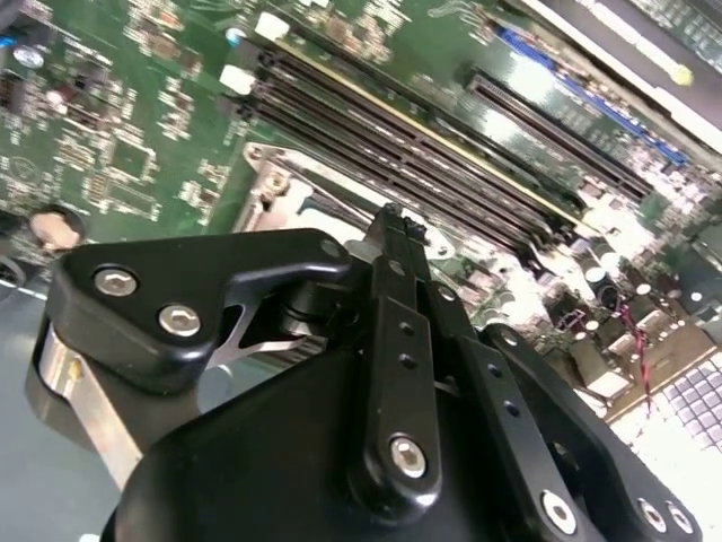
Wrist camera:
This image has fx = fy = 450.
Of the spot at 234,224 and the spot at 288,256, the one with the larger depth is the spot at 234,224.
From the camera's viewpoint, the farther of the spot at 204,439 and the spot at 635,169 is the spot at 635,169.
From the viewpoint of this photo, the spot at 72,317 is 68 mm away.
